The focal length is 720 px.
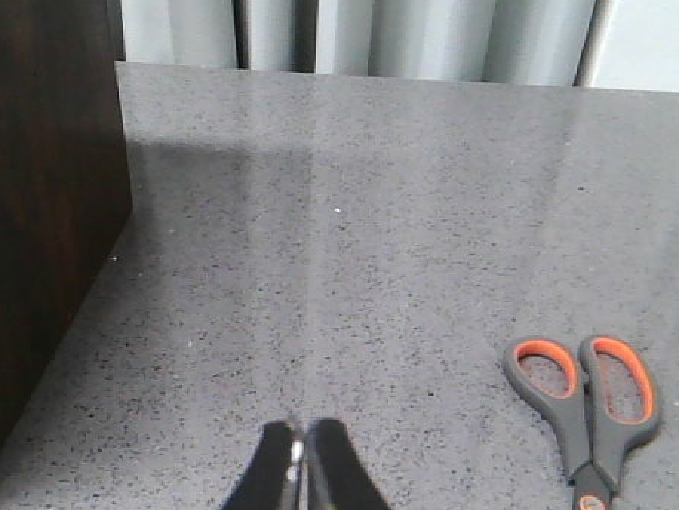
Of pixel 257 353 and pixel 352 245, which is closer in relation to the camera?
pixel 257 353

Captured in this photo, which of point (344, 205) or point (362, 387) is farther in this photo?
point (344, 205)

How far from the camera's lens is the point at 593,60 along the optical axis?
69.3 cm

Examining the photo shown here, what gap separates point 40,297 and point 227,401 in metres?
0.106

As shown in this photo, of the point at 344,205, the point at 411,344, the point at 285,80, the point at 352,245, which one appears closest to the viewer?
the point at 411,344

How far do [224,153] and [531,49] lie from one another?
32.1cm

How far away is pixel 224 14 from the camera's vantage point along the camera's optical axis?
671 mm

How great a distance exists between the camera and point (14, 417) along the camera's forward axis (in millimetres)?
337

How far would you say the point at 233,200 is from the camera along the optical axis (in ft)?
1.680

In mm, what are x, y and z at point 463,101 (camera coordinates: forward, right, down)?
(660, 110, -137)

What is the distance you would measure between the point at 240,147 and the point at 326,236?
0.444 ft

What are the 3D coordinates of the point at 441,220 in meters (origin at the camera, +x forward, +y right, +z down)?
(0.508, 0.070, -0.024)

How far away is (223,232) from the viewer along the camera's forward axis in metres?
0.481

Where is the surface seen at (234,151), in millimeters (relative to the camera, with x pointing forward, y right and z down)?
(568, -82, -81)

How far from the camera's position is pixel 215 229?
1.588ft

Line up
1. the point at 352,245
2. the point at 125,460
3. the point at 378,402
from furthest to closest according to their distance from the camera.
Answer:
the point at 352,245
the point at 378,402
the point at 125,460

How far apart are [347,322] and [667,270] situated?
214mm

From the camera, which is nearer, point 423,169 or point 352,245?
point 352,245

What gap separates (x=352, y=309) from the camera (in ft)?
1.399

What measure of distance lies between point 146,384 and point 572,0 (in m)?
0.513

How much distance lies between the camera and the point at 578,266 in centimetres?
47.4

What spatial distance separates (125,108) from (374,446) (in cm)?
39.5

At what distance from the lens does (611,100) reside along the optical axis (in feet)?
2.214
